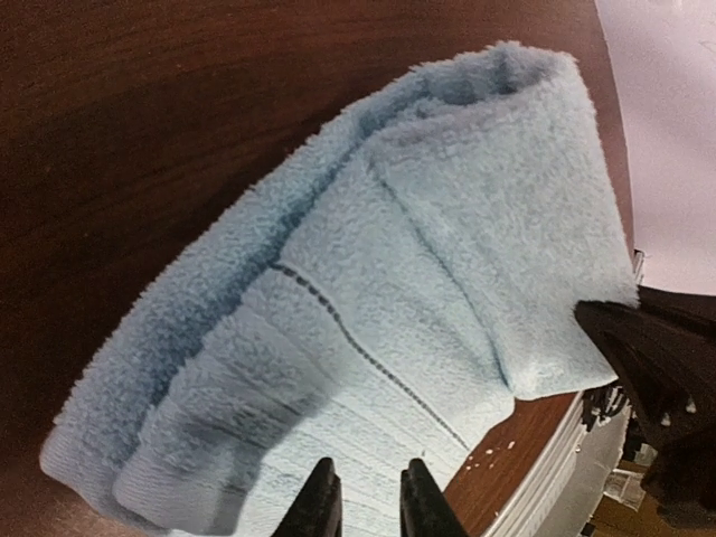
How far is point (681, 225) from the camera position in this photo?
419mm

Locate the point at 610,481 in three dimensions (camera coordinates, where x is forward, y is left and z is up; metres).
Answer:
(0.608, -0.516, -0.428)

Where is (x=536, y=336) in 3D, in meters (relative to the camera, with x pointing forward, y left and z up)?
(0.157, -0.076, -0.025)

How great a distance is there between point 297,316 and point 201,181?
0.045m

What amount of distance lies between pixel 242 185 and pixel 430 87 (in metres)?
0.067

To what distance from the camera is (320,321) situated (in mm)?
104

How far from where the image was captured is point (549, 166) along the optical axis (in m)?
0.094

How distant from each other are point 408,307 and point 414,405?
0.039m

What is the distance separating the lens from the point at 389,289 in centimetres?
12.2

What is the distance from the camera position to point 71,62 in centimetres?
6.3

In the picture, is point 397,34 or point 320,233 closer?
point 320,233

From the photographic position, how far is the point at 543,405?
0.267 m

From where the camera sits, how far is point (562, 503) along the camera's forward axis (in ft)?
1.257

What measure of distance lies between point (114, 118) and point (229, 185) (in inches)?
1.48

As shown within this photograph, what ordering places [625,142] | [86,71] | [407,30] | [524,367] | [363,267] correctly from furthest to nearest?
[625,142] → [524,367] → [407,30] → [363,267] → [86,71]

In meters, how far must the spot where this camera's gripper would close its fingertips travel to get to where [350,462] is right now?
0.030

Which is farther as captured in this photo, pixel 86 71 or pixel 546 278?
pixel 546 278

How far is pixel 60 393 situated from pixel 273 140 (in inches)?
3.67

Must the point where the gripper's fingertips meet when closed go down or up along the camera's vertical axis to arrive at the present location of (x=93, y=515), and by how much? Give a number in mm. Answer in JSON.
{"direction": "down", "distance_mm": 17}

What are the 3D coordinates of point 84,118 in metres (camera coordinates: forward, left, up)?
(0.069, 0.070, 0.040)

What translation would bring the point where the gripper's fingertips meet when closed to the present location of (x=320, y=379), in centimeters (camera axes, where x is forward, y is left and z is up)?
(1.5, 1.5, 2.4)

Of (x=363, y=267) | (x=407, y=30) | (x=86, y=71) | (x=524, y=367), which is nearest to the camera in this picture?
(x=86, y=71)

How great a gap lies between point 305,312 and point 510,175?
6.9cm

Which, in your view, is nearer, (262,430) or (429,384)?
(262,430)

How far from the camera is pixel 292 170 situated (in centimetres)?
10.2

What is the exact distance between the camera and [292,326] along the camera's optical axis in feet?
0.323

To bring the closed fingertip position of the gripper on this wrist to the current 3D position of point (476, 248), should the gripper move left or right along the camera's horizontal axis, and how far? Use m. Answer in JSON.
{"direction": "right", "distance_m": 0.036}
